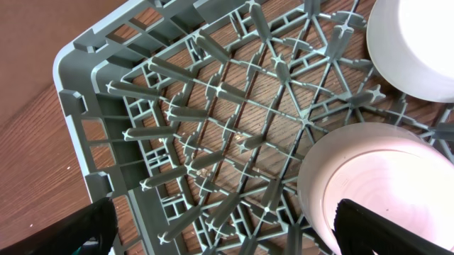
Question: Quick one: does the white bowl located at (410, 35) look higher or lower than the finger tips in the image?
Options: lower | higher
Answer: higher

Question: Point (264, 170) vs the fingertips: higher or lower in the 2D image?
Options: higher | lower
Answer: higher

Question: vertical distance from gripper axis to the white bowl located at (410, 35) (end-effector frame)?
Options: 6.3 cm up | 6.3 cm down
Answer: 6.3 cm up

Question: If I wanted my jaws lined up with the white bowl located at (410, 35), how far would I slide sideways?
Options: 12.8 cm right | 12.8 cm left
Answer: 12.8 cm right

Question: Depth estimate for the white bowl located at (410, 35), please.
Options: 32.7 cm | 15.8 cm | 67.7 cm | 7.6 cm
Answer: 15.8 cm

